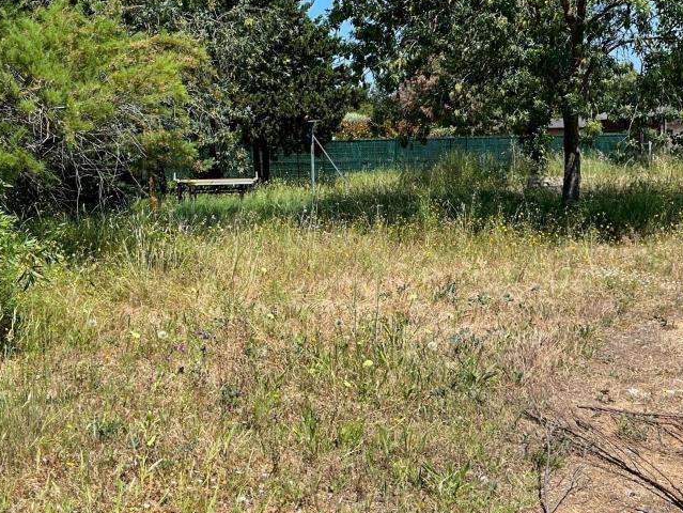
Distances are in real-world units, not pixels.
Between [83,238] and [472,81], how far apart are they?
19.5 ft

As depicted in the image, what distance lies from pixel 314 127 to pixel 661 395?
15.9 meters

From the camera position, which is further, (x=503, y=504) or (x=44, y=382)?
(x=44, y=382)

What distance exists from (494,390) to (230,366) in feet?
5.27

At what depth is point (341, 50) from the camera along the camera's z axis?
11.4 metres

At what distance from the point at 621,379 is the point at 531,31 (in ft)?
20.2

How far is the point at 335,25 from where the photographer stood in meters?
11.3

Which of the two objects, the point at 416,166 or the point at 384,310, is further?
the point at 416,166

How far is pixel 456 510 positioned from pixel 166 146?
18.3 ft

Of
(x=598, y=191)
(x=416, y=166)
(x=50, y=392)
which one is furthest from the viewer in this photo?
(x=416, y=166)

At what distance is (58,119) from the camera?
6805 mm

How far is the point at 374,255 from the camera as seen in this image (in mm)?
8544

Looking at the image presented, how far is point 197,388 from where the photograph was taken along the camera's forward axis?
4643mm

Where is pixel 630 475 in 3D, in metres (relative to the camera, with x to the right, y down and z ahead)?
(1.44, 1.09, 4.09)

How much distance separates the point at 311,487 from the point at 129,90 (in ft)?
16.3

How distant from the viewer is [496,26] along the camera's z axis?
9.82 meters

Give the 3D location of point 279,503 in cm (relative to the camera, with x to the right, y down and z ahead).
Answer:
(-27, 108, 354)

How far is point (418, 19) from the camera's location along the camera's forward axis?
10.6 meters

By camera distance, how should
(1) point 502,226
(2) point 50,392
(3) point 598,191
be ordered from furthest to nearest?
(3) point 598,191 > (1) point 502,226 > (2) point 50,392

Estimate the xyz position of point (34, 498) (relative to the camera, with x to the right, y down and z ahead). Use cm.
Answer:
(-128, 101, 336)

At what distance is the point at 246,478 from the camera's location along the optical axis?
368 cm

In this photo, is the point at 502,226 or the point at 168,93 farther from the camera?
the point at 502,226

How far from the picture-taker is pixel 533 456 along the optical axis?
13.7ft
